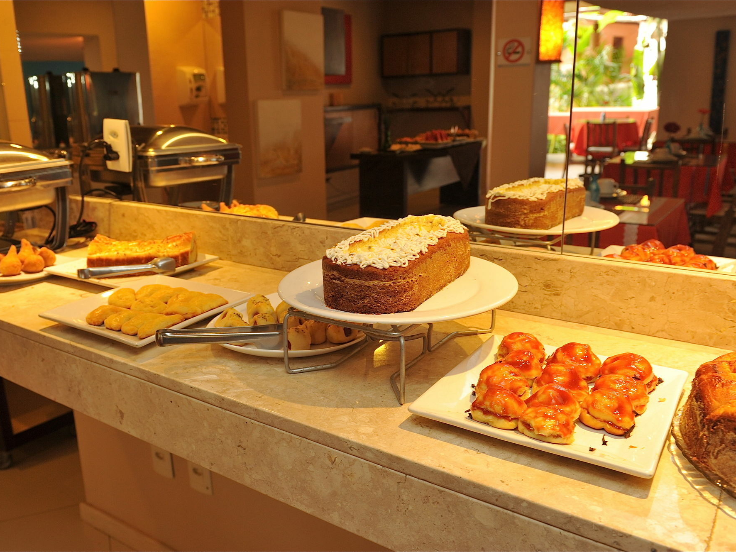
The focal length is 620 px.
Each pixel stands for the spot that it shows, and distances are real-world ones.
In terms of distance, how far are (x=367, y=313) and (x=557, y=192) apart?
475mm

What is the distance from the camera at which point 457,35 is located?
116 centimetres

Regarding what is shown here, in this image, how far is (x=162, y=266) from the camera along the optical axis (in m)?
1.50

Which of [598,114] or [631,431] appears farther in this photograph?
[598,114]

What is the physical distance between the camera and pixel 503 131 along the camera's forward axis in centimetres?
118

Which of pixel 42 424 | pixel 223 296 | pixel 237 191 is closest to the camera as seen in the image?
pixel 223 296

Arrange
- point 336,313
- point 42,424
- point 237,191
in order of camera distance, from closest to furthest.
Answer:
point 336,313 → point 237,191 → point 42,424

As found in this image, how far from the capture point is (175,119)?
1695 millimetres

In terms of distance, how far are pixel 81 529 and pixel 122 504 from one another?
22 centimetres

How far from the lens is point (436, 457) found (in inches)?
30.3

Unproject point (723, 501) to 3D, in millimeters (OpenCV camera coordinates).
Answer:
(383, 244, 681)

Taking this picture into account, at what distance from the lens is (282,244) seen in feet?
5.16

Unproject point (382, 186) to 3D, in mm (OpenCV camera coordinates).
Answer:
(32, -192, 1339)

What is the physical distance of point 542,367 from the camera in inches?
36.1

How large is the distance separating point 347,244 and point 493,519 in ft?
1.61

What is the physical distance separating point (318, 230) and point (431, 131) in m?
0.41

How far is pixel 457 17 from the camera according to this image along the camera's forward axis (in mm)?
1170

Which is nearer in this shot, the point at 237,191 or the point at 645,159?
the point at 645,159

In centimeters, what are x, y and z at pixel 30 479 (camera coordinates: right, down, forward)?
(-120, 72, 217)

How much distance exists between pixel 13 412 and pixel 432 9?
6.78 ft

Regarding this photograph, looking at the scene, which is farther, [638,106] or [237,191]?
[237,191]

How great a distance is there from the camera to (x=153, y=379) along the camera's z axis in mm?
1032

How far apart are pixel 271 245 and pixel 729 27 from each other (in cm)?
106
